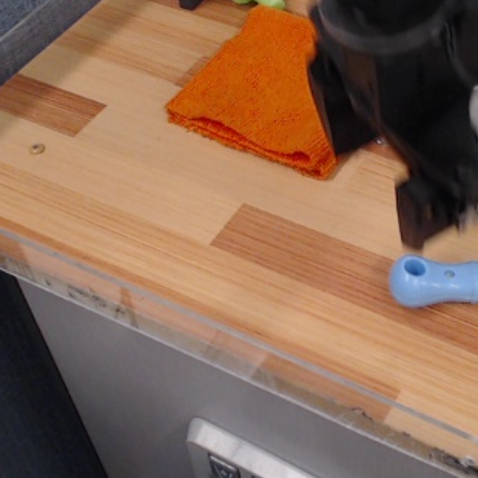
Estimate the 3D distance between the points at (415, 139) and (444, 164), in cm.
1.4
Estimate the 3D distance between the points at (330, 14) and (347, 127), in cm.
9.7
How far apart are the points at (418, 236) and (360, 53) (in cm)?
8.5
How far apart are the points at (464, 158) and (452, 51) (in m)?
0.035
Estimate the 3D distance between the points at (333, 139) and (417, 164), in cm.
6.4
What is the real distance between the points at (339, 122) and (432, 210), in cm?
6.8
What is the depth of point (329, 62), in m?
0.355
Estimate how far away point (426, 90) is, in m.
0.316
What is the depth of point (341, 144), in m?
0.387
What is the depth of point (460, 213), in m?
0.319
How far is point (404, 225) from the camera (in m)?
0.350
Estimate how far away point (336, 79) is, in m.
0.355
